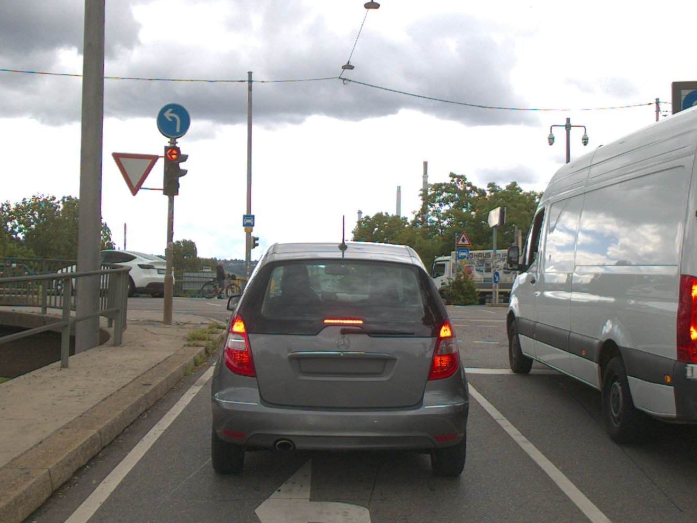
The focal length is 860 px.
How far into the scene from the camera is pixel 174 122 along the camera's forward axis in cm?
1564

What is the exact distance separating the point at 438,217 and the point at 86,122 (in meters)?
65.0

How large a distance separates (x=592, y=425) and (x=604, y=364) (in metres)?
0.55

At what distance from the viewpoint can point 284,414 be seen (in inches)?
212

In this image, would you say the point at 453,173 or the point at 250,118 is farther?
the point at 453,173

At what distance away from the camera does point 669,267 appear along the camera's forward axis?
628 centimetres

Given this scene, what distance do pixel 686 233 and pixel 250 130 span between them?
42003 millimetres

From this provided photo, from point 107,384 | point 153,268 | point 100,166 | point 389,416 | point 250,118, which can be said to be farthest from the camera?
point 250,118

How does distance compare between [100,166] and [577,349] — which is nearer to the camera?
[577,349]

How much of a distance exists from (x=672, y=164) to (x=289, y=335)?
10.7 feet

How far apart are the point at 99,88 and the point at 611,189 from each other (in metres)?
7.38

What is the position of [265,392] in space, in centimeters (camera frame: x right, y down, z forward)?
(-53, 79, 543)

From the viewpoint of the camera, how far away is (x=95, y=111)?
468 inches

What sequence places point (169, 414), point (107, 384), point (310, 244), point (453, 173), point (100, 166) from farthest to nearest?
point (453, 173) > point (100, 166) > point (107, 384) > point (169, 414) > point (310, 244)

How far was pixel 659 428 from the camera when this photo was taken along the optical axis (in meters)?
6.52

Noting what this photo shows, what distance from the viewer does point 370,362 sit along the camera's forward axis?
5.48 meters

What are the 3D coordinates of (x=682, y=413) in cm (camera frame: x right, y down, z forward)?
(234, 102, 599)

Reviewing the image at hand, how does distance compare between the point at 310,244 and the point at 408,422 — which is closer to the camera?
the point at 408,422

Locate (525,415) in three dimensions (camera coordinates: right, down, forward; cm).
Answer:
(169, 141, 819)

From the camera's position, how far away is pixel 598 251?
8097 millimetres

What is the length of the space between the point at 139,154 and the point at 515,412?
948cm

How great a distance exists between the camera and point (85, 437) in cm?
609

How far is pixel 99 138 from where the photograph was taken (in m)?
12.0
